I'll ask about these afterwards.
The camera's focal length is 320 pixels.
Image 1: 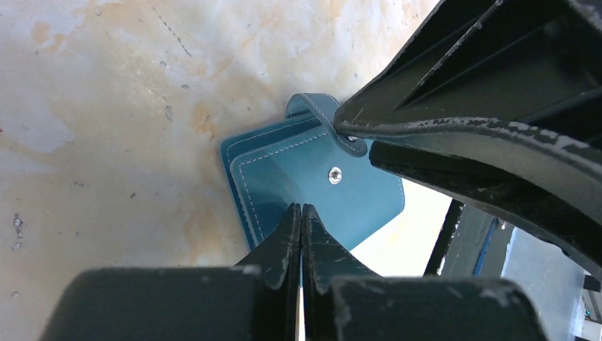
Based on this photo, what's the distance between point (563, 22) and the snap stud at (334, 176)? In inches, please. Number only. 4.4
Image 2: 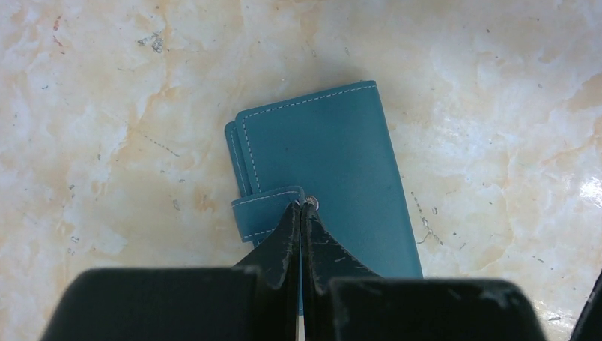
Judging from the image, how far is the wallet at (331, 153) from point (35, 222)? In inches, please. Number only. 6.5
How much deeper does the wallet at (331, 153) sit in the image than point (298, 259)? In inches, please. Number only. 2.6
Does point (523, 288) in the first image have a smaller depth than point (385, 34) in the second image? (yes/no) No.
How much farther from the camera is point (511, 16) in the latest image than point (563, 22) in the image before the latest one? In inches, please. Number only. 3.8
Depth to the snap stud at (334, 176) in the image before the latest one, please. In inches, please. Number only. 6.6
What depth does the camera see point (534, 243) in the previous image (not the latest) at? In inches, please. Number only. 16.8
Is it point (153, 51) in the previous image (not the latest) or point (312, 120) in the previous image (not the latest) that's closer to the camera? point (153, 51) in the previous image (not the latest)
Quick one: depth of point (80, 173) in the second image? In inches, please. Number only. 6.8
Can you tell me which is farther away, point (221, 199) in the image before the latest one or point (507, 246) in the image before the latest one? point (507, 246) in the image before the latest one
